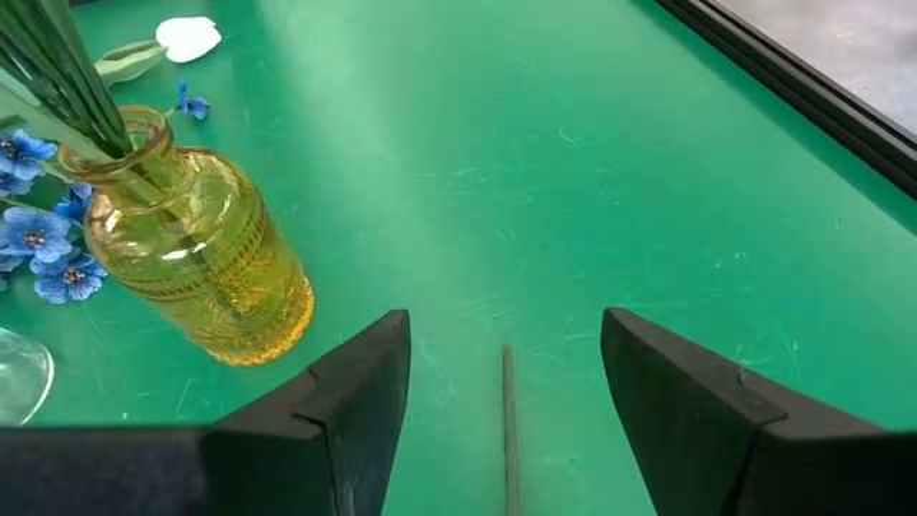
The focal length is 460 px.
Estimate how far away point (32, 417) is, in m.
0.23
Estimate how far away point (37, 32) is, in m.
0.12
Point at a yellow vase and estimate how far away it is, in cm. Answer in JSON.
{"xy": [186, 241], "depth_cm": 16.9}
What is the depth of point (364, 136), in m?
0.33
